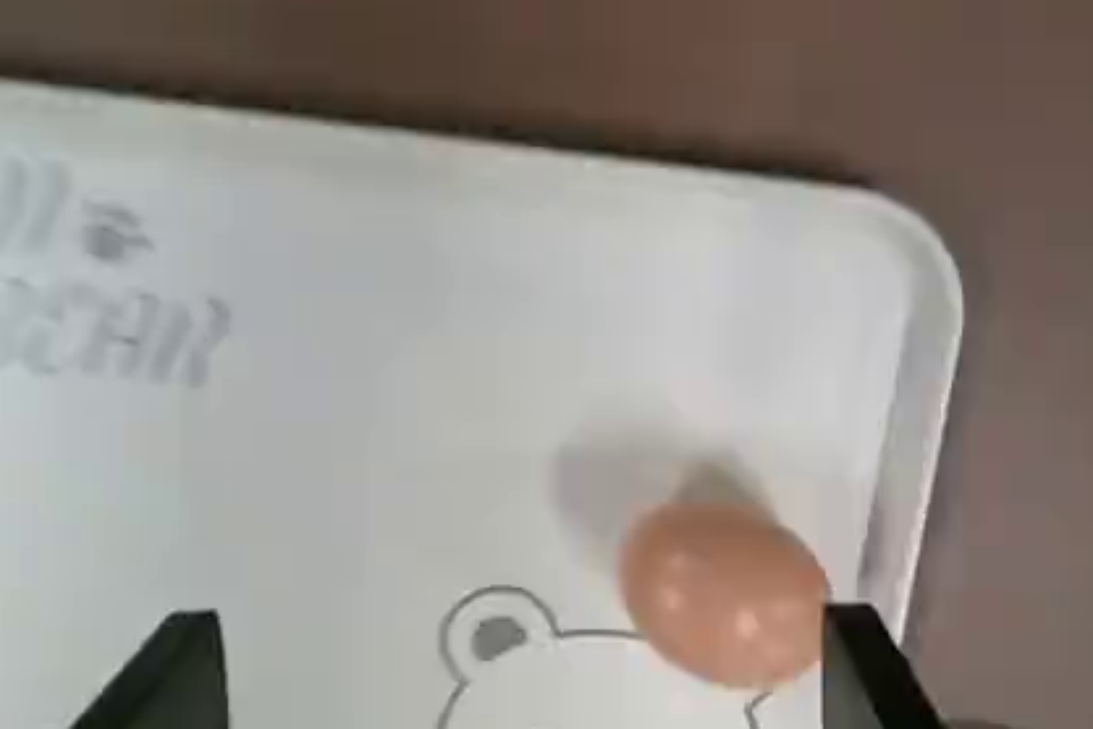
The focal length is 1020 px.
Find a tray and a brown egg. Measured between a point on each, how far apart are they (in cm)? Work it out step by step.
Tray: pixel (108, 363), depth ≈ 25.4 cm
Brown egg: pixel (722, 586), depth ≈ 24.8 cm
Offset across the image ≈ 16.3 cm
Depth offset = 25.4 - 24.8 = 0.6 cm
Distance = √(offset across the image² + depth offset²) = √(16.3² + 0.6²) = 16.3 cm
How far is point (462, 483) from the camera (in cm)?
26.4
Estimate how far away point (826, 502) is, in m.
0.27
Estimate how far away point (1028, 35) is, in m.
0.25
